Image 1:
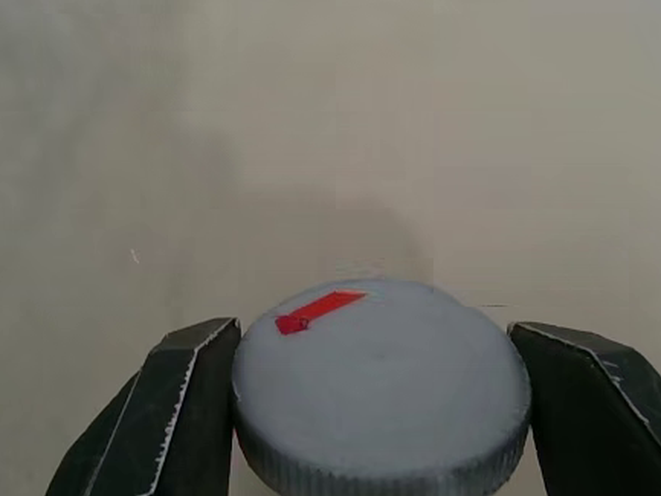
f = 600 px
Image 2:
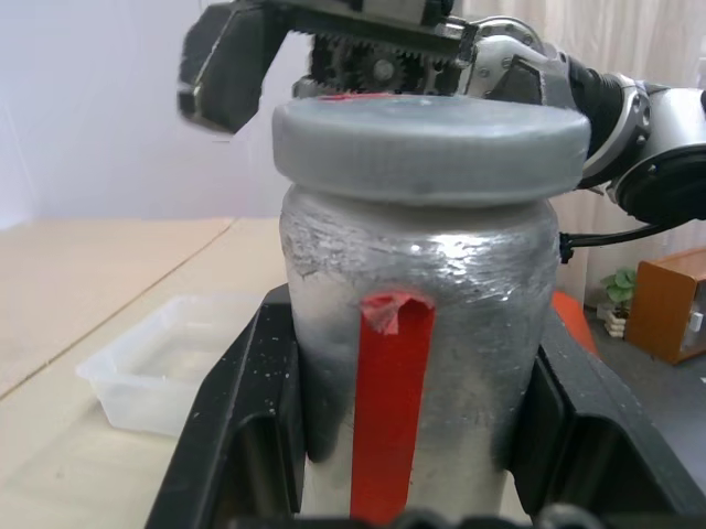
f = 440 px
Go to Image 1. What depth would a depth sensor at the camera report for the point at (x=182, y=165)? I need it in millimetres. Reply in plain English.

Its depth is about 134 millimetres.

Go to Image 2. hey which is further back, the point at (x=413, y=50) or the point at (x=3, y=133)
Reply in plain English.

The point at (x=3, y=133), I'd say.

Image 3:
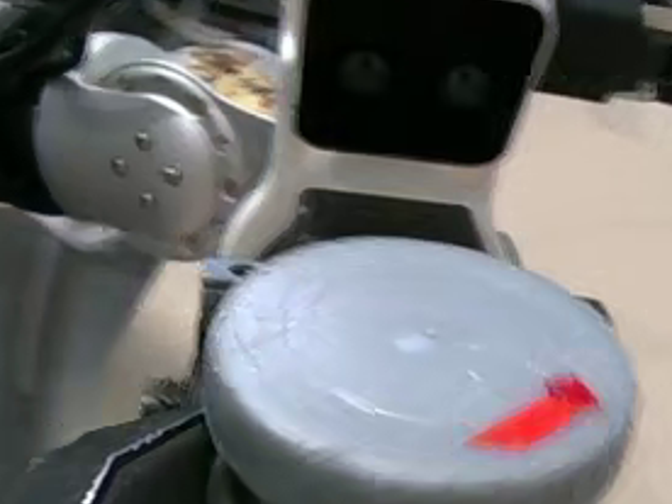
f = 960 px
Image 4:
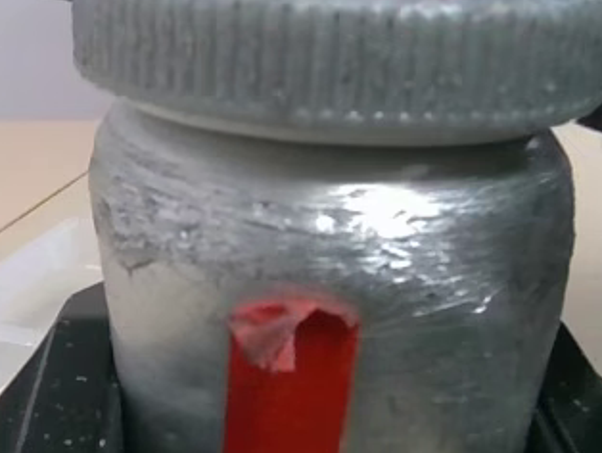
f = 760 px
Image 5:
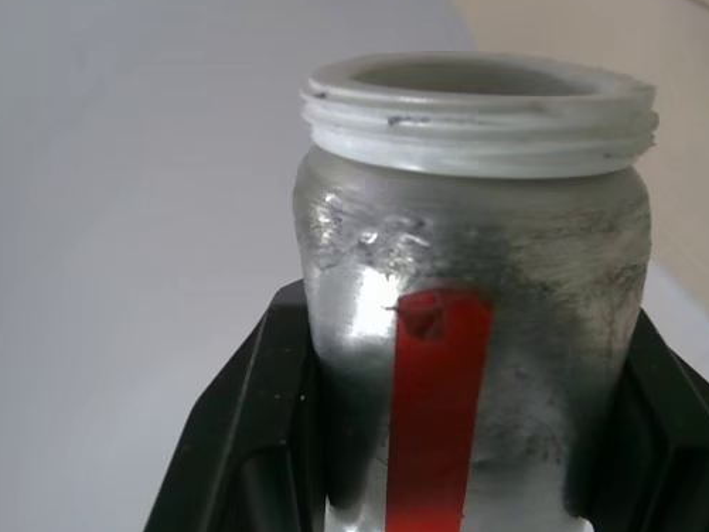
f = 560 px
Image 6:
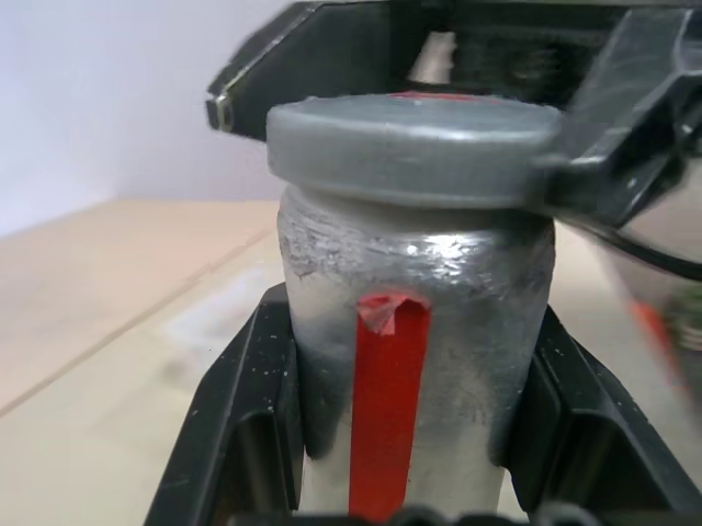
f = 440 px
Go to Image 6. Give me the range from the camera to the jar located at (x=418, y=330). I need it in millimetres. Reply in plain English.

Roughly 56 millimetres from the viewpoint.

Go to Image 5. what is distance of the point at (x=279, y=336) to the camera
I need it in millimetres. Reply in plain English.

Depth: 73 millimetres.

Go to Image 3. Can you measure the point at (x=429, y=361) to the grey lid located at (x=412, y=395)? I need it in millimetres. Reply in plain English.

Looks like 6 millimetres.

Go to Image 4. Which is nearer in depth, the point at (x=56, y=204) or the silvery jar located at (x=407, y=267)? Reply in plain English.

Pretty sure it's the silvery jar located at (x=407, y=267).

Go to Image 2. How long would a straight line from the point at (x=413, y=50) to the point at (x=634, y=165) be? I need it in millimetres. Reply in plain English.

About 197 millimetres.

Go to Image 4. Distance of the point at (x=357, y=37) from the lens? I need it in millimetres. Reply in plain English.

Estimated at 52 millimetres.

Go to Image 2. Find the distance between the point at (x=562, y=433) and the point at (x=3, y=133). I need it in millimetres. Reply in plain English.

888 millimetres

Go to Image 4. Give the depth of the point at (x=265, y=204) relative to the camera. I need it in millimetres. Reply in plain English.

Depth: 56 millimetres.

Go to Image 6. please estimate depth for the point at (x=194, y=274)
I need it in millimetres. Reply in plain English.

About 414 millimetres.

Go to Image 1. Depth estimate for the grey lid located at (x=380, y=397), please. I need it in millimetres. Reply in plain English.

I'd say 83 millimetres.

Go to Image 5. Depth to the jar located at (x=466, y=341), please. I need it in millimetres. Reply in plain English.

The jar located at (x=466, y=341) sits about 58 millimetres away.

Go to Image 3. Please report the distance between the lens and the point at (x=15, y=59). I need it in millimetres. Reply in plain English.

The point at (x=15, y=59) sits about 290 millimetres away.

